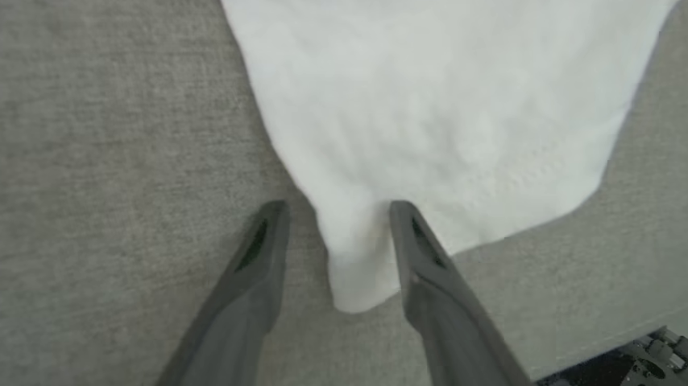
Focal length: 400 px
At what distance from the camera does the point at x=109, y=230 appear?
Options: 17.9 centimetres | 8.3 centimetres
8.3 centimetres
How far from the point at x=496, y=301 is the white sleeve at x=438, y=55?
Options: 8.2 centimetres | 16.2 centimetres
8.2 centimetres
Let me know the depth of the white sleeve at x=438, y=55.
Options: 2.3 centimetres | 10.5 centimetres | 4.9 centimetres | 22.6 centimetres
10.5 centimetres
How far from the camera would you say the point at x=347, y=346 is?
Options: 11.6 centimetres | 16.2 centimetres | 8.3 centimetres
11.6 centimetres
